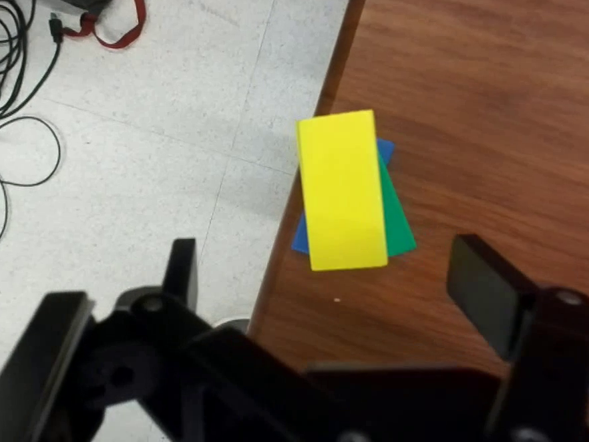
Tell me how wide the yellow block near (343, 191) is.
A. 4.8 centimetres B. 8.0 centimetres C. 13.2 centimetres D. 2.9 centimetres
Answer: D
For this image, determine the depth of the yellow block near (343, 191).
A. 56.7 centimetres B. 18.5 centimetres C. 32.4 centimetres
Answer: B
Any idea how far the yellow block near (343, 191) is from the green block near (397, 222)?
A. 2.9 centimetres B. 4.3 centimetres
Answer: A
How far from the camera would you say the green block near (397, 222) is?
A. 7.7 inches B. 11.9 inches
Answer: A
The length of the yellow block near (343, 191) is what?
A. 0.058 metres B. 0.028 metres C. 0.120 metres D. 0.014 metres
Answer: A
